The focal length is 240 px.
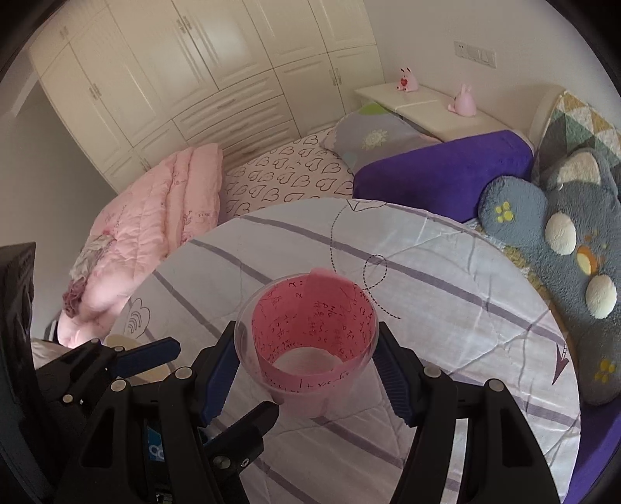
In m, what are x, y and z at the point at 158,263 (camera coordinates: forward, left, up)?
(0.635, 0.453, 0.009)

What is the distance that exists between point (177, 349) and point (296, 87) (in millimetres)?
1784

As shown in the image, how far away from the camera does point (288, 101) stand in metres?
1.422

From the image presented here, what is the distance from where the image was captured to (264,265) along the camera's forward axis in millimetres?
232

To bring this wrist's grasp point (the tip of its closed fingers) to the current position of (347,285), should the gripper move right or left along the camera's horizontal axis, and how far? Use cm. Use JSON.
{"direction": "right", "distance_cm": 2.1}

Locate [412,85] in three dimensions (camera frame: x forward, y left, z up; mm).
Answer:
(951, -592, 1008)

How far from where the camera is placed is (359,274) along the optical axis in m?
0.195

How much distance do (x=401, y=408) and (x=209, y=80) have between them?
183.8 cm

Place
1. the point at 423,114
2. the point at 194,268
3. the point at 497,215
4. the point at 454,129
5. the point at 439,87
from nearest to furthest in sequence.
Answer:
the point at 194,268 → the point at 497,215 → the point at 454,129 → the point at 423,114 → the point at 439,87

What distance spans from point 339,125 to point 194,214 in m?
0.799

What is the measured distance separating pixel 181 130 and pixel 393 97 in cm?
142.8

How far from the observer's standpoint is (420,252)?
0.187 m

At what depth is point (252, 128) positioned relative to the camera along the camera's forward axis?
4.991ft

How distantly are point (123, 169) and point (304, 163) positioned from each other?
60.27 inches

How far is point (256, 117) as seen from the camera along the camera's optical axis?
1464 mm

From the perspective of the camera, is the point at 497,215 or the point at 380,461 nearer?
the point at 380,461

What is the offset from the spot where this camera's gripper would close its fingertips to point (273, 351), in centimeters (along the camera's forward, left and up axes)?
(0.8, 2.1, -1.5)

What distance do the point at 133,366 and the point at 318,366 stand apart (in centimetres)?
12.7

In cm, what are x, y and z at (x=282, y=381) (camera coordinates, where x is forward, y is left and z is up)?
(9.4, 1.0, -4.9)

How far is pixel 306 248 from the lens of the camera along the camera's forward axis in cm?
22.8

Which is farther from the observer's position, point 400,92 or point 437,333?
point 400,92

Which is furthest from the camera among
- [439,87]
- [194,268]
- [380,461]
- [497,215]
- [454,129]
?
[439,87]

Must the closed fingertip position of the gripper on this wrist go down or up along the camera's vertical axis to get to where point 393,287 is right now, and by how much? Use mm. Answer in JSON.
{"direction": "up", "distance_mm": 20}

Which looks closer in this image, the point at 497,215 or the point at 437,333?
the point at 437,333

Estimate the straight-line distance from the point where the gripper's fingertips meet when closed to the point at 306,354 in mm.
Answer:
38

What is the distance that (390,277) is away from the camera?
184mm

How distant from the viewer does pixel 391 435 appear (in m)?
0.120
